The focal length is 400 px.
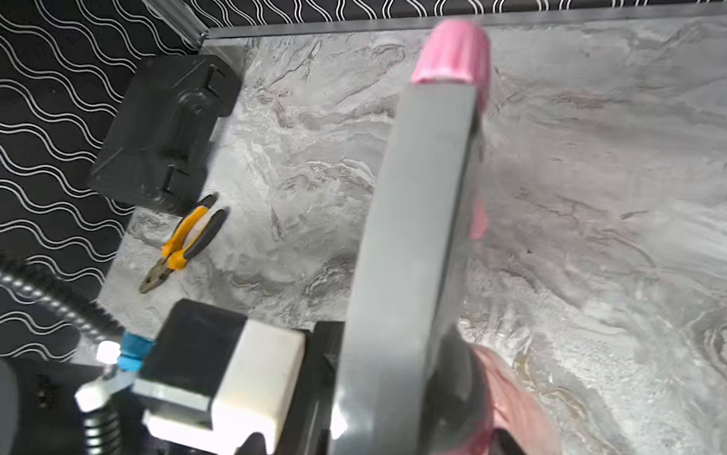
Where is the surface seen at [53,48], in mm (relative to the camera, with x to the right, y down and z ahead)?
(-463, -250, 618)

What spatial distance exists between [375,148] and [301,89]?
0.172m

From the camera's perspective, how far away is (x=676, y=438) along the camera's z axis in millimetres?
314

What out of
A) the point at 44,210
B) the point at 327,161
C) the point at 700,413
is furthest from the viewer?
the point at 44,210

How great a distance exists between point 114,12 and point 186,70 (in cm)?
18.5

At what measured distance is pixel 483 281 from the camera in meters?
0.415

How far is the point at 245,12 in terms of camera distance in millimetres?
709

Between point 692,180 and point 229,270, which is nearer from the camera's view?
point 692,180

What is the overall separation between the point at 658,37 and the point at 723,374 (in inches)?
12.59

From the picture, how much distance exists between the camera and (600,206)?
0.390m

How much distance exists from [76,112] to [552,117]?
700 mm

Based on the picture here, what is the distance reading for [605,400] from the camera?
0.341 m

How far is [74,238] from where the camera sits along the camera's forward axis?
67.1 centimetres

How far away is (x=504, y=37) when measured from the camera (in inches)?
19.46

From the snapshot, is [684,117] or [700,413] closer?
[700,413]

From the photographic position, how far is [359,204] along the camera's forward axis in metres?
0.505

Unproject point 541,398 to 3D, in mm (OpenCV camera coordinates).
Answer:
(165, 146, 361)

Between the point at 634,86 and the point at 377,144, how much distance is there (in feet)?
0.965

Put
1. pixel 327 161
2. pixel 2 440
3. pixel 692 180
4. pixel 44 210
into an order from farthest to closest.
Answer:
pixel 44 210 → pixel 327 161 → pixel 692 180 → pixel 2 440

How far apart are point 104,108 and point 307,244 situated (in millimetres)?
447

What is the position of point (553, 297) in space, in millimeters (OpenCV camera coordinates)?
(186, 63, 382)

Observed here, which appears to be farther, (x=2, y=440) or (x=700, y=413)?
(x=700, y=413)

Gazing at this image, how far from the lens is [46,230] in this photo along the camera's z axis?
25.10 inches
